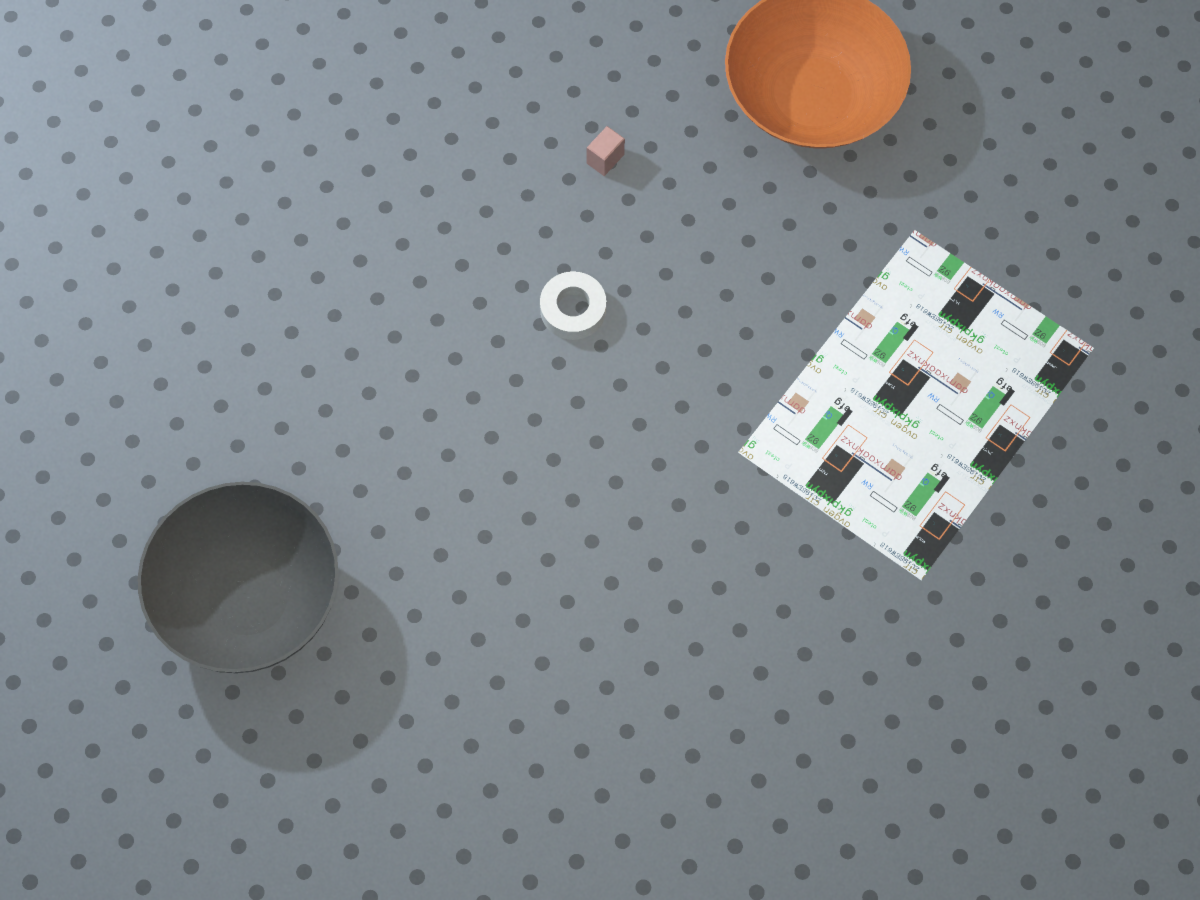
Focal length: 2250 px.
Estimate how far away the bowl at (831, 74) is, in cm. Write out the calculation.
Actual size: about 18.2 cm
Endpoints: (726, 74), (910, 74)
Size in pixels = 910 - 726 = 184 px
Distance = focal length * actual size / size in pixels = 2250 * 18.2 / 184 = 222.6 cm
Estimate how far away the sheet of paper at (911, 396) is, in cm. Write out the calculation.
Actual size: about 20.9 cm
Endpoints: (830, 336), (1005, 466)
Size in pixels = sqrt((1005 - 830)^2 + (466 - 336)^2) = 218 px
Distance = focal length * actual size / size in pixels = 2250 * 20.9 / 218 = 215.7 cm
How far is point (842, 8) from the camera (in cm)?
227.2
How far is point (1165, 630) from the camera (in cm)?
207.7
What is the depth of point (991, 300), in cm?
219.8
